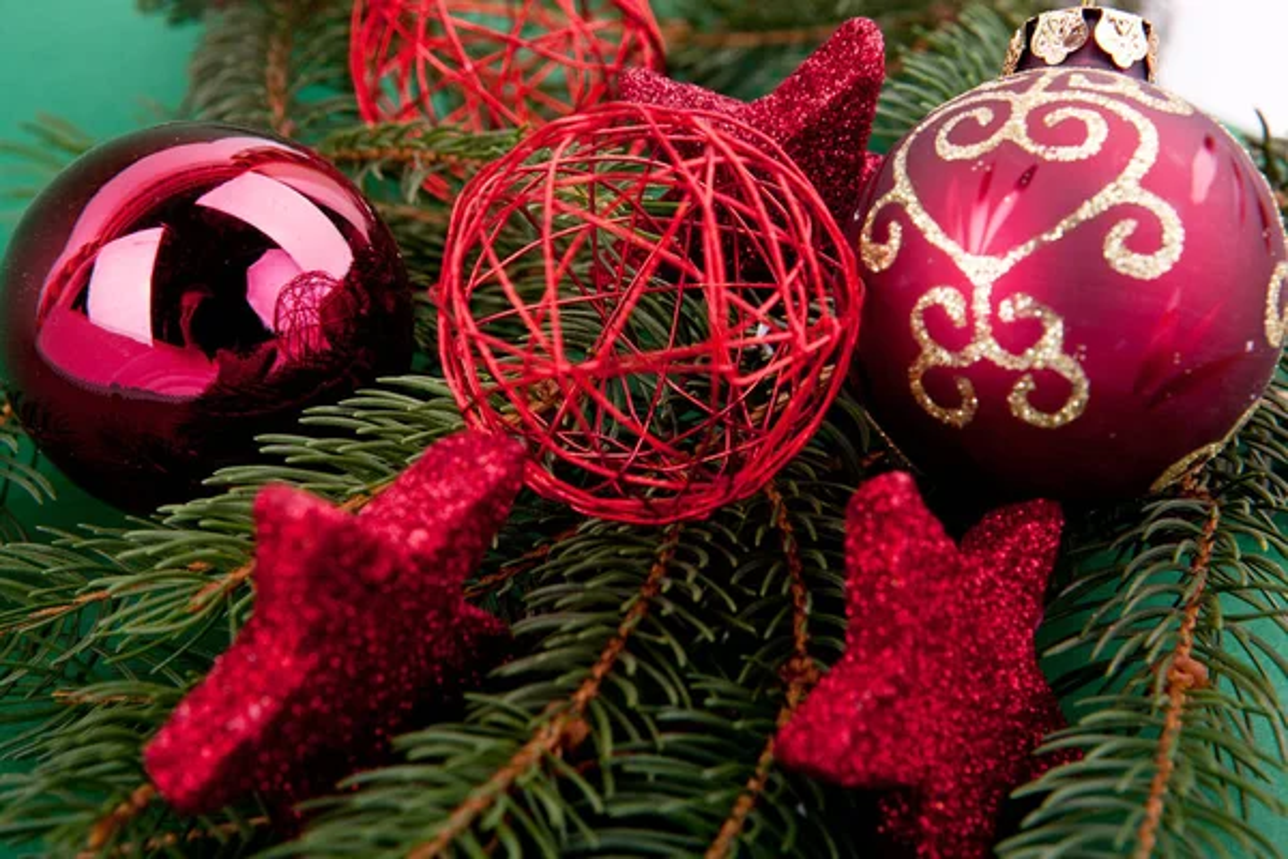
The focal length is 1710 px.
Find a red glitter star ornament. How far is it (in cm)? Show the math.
Location: (346, 632)
Edge pixels: (183, 812), (514, 443)
Span in the image = √((514 - 183)² + (812 - 443)²) = 496 px
Physical span ≈ 5.8 cm
Distance = focal length · physical span / span in the image = 1710 · 5.8 / 496 = 20.0 cm
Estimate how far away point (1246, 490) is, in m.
0.253
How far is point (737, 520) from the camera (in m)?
0.242
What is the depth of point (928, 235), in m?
0.221
